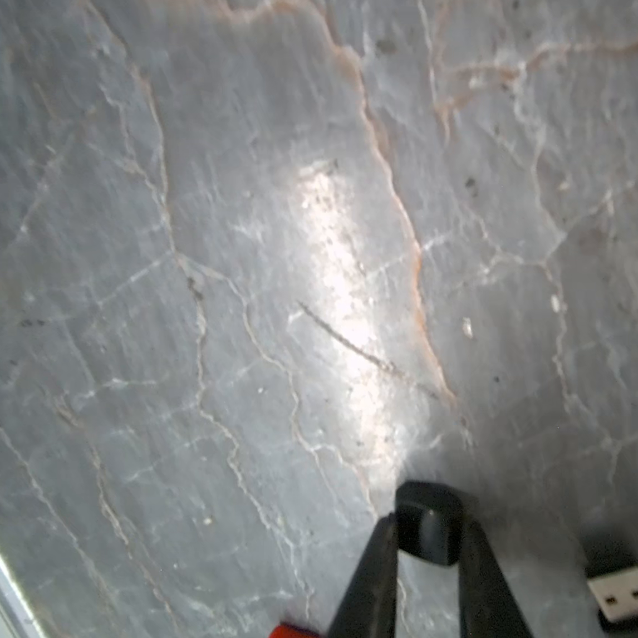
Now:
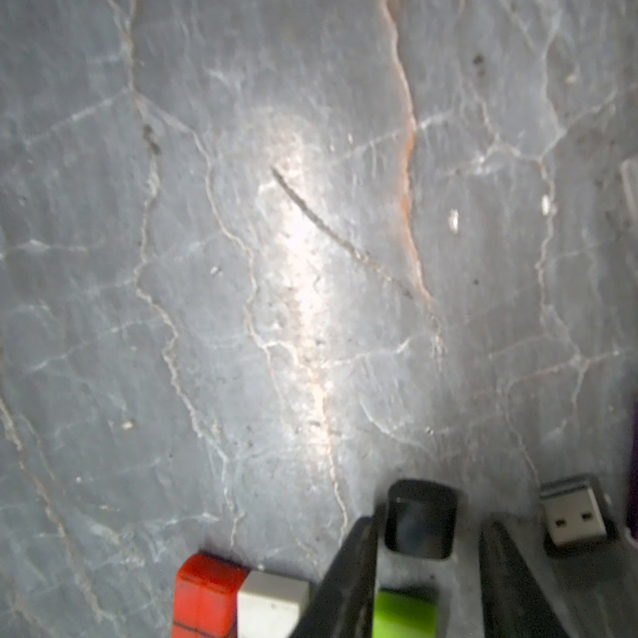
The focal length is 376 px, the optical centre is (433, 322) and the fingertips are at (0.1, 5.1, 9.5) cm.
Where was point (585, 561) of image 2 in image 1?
out of view
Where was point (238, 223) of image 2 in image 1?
[275, 349]
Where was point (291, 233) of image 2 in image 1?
[321, 353]
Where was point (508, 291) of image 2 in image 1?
[529, 385]
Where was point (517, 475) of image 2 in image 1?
[563, 551]
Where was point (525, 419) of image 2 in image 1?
[563, 500]
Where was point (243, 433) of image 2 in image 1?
[303, 524]
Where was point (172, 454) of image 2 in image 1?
[247, 543]
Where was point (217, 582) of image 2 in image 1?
out of view
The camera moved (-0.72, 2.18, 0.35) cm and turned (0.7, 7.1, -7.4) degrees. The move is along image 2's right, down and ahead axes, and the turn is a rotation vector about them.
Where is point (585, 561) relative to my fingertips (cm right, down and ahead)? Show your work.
Match in image 1: out of view, so can't triangulate
Depth by eye ≈ 8.6 cm
Right of the camera ≈ 3.5 cm
Down from the camera ≈ 5.1 cm
From the fingertips = (right, down, depth) − fingertips = (3.5, 5.1, 8.6) − (0.1, 5.1, 9.5) = (3.4, 0.0, -0.9) cm
If I closed now, would that point be between the fingertips? maybe
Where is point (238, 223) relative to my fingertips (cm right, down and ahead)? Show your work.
Match in image 1: (275, 349)
Lens distortion: small
Corrected for the turn = (275, 349) rotated by (-0.7, -7.1, 7.4) degrees = (214, 330)
Parallax in y = 330 − 223 = 107 px
Pixels from centre = 330 − 322 = 8 px
Depth = (focal length × move down − pixels from centre × move ahead) ÷ parallax = (376 × 2.18 − 8 × 0.35) ÷ 107 = (819.68 − 2.8) ÷ 107 = 816.88 ÷ 107 = 7.6 cm
Right of the camera = (x − centre x) × depth ÷ focal length = (238 − 433) × 7.6 ÷ 376 = -3.9 cm
Down from the camera = (y − centre y) × depth ÷ focal length = (223 − 322) × 7.6 ÷ 376 = -2.0 cm
From the fingertips = (right, down, depth) − fingertips = (-3.9, -2.0, 7.6) − (0.1, 5.1, 9.5) = (-4.0, -7.1, -1.9) cm
If I closed now, would that point be between the fingertips? no
